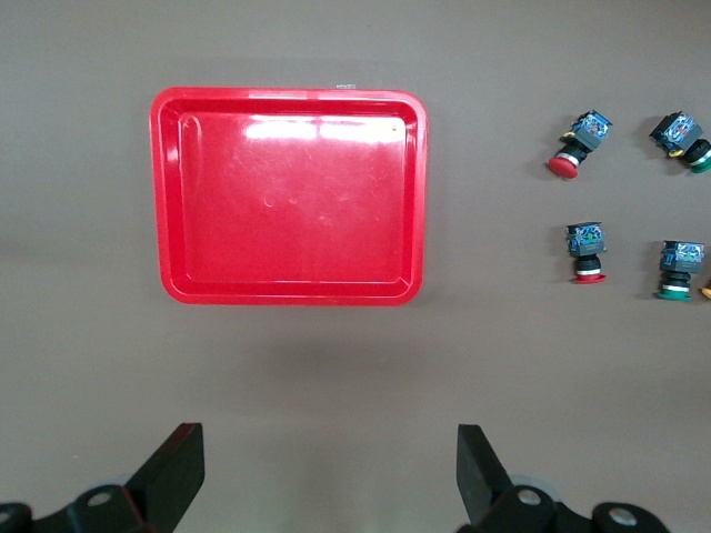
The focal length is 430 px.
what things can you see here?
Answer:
red tray, small blue-and-black objects with red or green ends, black gripper fingers, grey surface
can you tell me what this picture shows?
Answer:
an empty red tray sits on a plain grey surface with a few small blue and black objects with red or green ends to its right, and black gripper fingers poke in at the bottom.
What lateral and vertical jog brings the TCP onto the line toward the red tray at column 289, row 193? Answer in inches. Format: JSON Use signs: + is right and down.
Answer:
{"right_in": -3.1, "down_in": -5.0}
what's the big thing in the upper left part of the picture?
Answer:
a red plastic tray
